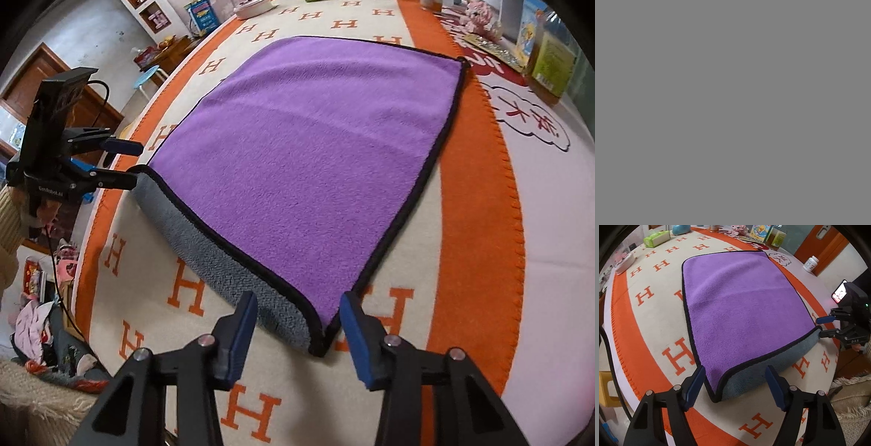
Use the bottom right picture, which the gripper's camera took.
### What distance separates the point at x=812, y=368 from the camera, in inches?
about 7.4 inches

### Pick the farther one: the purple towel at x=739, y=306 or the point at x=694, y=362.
the purple towel at x=739, y=306

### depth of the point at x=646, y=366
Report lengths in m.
about 0.122 metres

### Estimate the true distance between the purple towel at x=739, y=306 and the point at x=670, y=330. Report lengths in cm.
about 12.8 centimetres

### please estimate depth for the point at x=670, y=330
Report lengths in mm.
about 148 millimetres

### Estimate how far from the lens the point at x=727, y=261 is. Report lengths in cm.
about 21.6 centimetres

